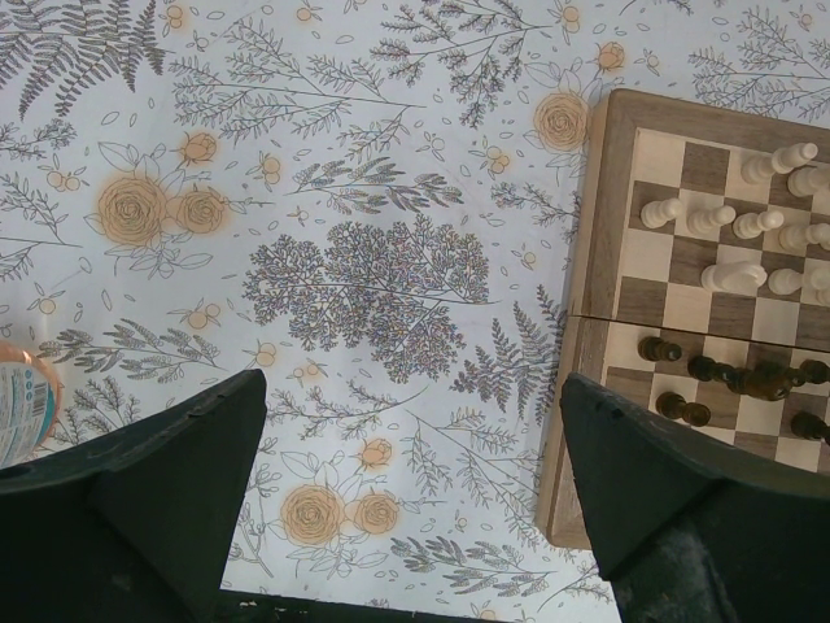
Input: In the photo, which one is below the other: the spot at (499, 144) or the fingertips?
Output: The fingertips.
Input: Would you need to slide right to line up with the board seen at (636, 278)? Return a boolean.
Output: True
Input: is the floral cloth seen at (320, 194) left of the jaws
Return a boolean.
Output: True
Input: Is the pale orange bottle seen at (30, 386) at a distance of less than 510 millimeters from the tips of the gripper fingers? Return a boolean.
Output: True
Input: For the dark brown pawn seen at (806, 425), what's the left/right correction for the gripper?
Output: 25.2 centimeters to the right.
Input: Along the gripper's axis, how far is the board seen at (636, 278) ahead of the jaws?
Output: About 13.9 centimeters.
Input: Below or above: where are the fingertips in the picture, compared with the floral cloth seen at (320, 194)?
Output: Below.
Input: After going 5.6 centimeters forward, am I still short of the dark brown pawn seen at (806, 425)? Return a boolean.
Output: True
